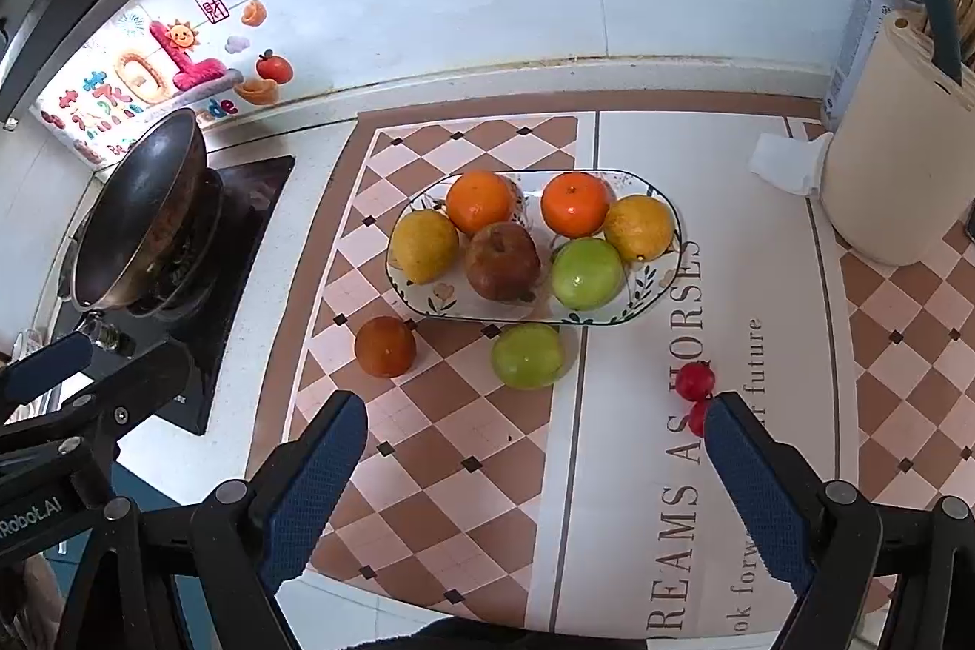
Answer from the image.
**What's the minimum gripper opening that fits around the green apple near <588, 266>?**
approx. 57 mm

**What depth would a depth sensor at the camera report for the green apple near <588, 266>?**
approx. 355 mm

